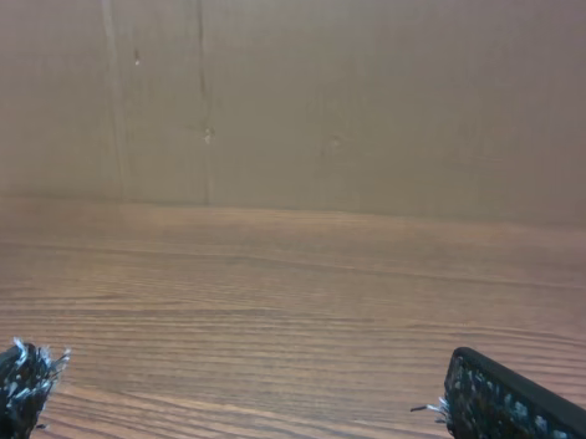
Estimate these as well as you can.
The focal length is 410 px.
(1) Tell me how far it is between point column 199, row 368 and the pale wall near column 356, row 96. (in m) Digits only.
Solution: 0.406
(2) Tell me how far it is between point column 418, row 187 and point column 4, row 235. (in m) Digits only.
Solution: 0.592
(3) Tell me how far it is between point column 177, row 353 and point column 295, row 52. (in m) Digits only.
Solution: 0.408
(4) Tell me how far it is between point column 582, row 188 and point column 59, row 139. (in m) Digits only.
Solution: 0.776
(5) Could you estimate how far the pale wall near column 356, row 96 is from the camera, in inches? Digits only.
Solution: 22.0
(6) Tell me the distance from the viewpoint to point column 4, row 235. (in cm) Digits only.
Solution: 51.9
